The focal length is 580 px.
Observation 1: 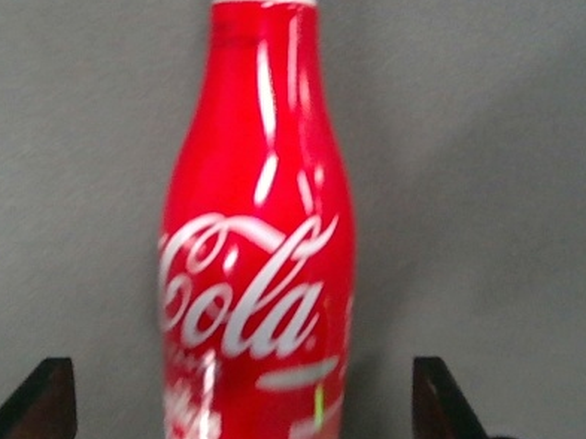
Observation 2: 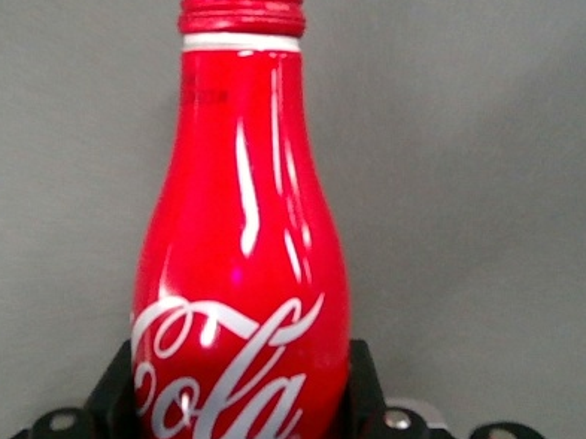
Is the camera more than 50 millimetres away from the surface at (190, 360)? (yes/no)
yes
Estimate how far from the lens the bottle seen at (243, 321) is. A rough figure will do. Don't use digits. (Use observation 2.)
one hundred eleven millimetres
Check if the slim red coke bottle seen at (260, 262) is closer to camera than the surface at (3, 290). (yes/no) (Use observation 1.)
yes
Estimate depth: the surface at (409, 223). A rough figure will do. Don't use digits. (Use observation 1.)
one hundred eighty-one millimetres
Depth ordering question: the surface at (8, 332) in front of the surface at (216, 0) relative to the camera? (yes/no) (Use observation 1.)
no
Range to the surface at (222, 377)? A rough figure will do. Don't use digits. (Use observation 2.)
one hundred twelve millimetres
